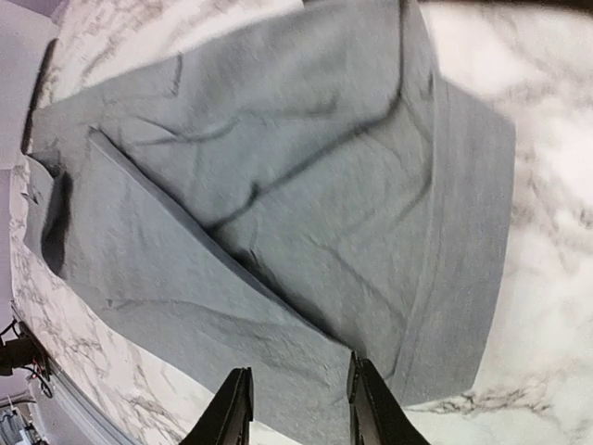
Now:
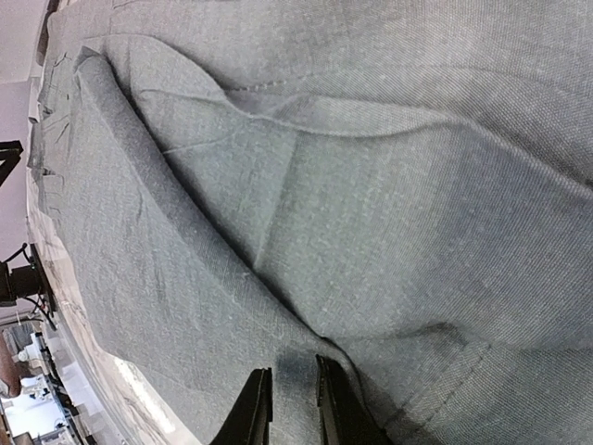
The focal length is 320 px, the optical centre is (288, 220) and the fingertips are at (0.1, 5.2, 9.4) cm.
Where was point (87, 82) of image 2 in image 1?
[97, 143]
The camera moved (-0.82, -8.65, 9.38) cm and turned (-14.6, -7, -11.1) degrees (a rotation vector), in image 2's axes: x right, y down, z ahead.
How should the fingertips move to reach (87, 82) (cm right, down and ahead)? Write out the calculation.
In image 1: (97, 143)
Lens distortion: noticeable, but triangulation still works here
With the camera's turn undone = (97, 143) rotated by (14.6, 7, 11.1) degrees = (156, 22)
Shift in x = 156 - 87 = 69 px
Pixels from centre = 156 - 288 = -132 px
Depth = (focal length · move right - pixels from centre · move ahead) / shift = (320 · (-0.82) - (-132) · 9.38) / 69 = (-262.4 - (-1238.16)) / 69 = 975.76 / 69 = 14.1 cm
Right of the camera ≈ -11.1 cm
Down from the camera ≈ -7.6 cm
Offset = (right, down, depth) - fingertips = (-11.1, -7.6, 14.1) - (0.1, 5.2, 9.4) = (-11.2, -12.8, 4.7) cm
Would closing now pinch that exact spot? no
